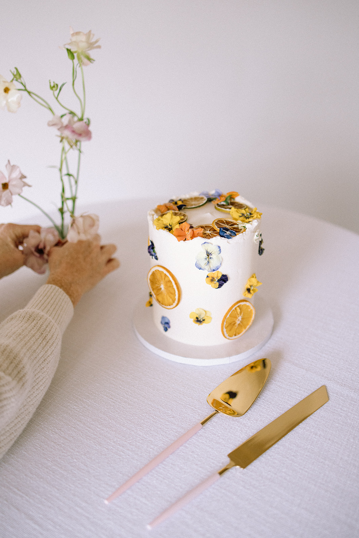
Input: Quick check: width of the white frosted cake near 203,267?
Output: 0.142 metres
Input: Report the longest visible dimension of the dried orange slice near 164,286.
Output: 0.064 metres
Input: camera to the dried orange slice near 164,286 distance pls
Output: 0.702 metres
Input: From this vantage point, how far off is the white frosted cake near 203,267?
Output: 0.660 metres
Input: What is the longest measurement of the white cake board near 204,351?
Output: 0.185 metres
